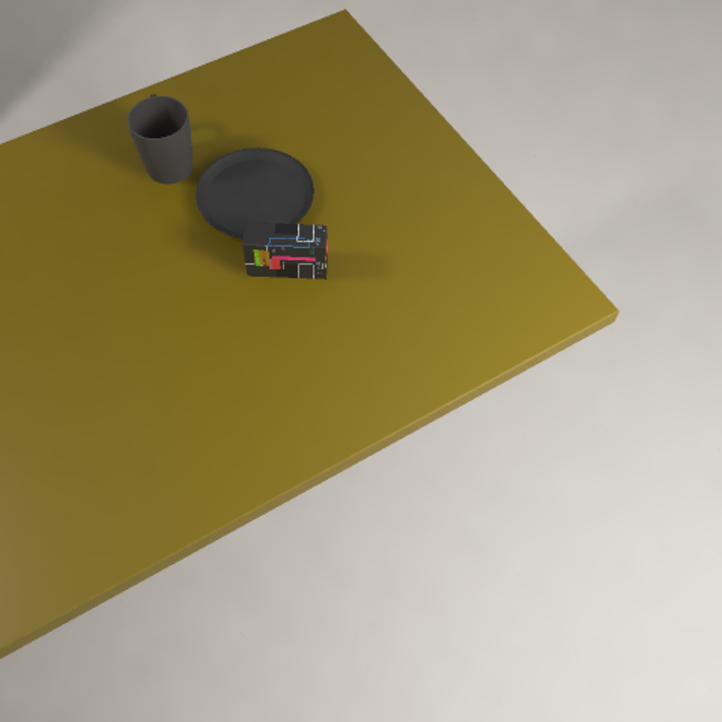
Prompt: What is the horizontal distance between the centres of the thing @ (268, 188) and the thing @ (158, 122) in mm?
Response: about 142mm

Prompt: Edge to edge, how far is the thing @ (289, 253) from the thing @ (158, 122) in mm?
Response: about 163mm

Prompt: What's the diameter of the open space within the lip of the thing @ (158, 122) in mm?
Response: about 78mm

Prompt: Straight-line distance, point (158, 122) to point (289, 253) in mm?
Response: about 306mm

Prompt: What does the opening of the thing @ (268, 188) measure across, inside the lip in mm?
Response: about 165mm

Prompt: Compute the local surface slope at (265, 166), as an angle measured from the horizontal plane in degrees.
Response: about 2°

